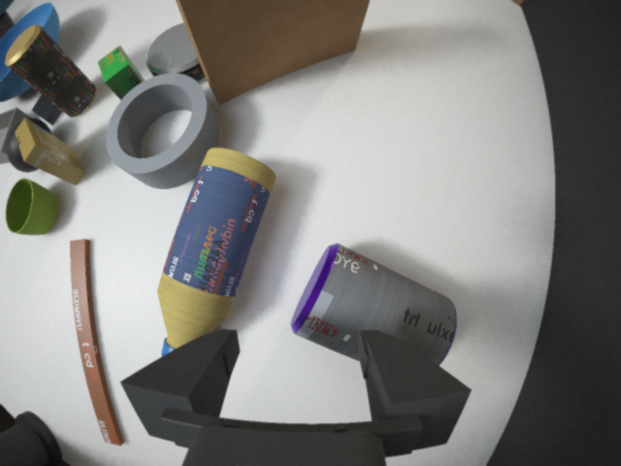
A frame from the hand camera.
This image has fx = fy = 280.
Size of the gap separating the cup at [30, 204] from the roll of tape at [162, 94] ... 11 centimetres
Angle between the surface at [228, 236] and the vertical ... 55 degrees
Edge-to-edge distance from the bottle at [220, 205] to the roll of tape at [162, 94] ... 1 centimetre
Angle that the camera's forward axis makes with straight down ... 9 degrees
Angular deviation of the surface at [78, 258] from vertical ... 90 degrees
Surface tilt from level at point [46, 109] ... 1 degree
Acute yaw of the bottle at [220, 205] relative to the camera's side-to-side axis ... 72 degrees
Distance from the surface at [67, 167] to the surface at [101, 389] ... 23 centimetres
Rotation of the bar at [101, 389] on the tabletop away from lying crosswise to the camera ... 84 degrees
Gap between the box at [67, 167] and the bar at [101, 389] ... 6 centimetres
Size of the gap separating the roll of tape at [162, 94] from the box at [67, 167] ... 6 centimetres
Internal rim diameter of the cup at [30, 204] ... 6 centimetres
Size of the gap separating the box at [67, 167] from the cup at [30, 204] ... 3 centimetres
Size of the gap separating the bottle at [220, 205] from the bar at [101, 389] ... 10 centimetres
